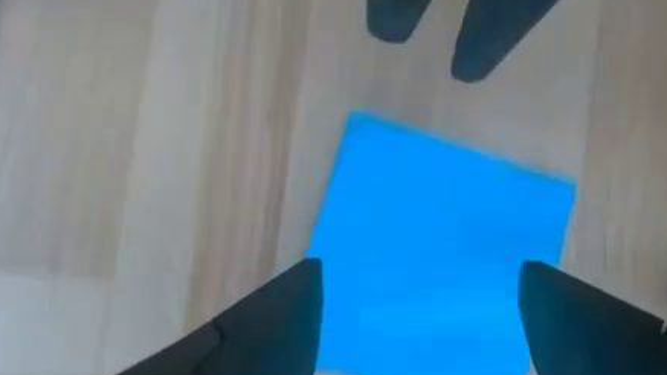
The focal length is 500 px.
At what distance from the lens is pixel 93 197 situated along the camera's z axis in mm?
146

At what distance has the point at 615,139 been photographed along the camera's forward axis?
152mm

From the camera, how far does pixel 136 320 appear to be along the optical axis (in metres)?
0.14

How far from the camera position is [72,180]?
0.480ft

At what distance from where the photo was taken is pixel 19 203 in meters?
0.14

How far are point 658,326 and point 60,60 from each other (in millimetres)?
160

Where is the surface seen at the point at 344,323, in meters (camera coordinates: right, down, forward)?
(0.003, 0.040, 0.144)

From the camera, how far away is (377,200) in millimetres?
147

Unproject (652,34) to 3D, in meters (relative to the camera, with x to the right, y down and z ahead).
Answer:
(0.105, -0.051, 0.155)

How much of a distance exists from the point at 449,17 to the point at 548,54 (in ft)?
0.11

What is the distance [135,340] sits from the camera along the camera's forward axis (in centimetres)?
14.3

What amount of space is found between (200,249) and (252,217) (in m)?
0.02

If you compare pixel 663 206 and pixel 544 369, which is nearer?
pixel 544 369

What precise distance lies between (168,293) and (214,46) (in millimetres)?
73

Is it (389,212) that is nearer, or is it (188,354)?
(188,354)

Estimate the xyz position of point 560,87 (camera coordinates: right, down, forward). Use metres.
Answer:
(0.073, -0.032, 0.153)

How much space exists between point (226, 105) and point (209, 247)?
0.04 metres

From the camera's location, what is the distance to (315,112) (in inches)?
5.93

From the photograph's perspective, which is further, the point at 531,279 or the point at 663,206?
the point at 663,206

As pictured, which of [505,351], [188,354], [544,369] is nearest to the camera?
[188,354]

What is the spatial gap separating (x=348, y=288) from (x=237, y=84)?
6.9 cm

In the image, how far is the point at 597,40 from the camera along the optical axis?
0.15 metres

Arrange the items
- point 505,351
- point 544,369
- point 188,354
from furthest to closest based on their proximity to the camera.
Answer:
1. point 505,351
2. point 544,369
3. point 188,354
